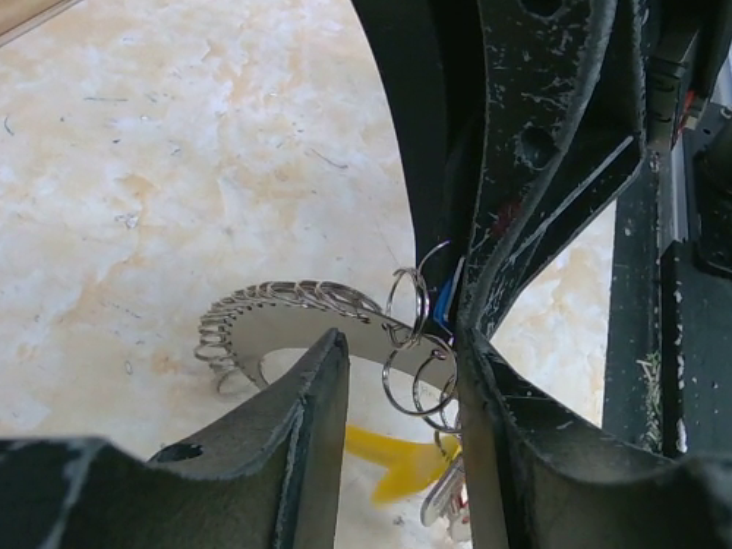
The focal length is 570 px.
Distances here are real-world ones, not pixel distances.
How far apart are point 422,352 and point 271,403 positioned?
0.247 ft

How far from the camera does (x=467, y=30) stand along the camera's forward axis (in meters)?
0.106

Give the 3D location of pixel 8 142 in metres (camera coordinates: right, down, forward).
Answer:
(-0.199, -0.073, 0.327)

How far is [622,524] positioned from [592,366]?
0.277m

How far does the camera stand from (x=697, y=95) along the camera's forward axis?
0.445 ft

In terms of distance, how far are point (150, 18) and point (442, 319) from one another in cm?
37.4

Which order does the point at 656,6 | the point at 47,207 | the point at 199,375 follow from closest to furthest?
the point at 656,6
the point at 199,375
the point at 47,207

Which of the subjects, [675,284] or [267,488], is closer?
[267,488]

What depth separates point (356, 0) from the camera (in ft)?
0.344

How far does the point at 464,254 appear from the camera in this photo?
145 mm

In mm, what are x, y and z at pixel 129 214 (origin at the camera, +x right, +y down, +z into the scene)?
(-125, -32, 311)

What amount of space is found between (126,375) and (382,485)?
0.401 feet

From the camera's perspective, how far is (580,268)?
341 millimetres

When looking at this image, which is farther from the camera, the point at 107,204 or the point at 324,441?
the point at 107,204

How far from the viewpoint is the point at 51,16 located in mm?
398

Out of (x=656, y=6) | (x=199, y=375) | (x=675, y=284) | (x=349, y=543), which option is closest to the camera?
(x=656, y=6)

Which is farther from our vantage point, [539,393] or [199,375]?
[199,375]

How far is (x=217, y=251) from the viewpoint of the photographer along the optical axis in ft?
1.004

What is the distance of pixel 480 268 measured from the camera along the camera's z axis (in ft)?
0.444

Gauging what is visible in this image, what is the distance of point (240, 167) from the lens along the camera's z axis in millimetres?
345

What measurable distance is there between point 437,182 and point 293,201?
0.215 m

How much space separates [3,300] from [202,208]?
10.4 cm

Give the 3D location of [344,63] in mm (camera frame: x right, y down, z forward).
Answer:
(-16, -157, 426)
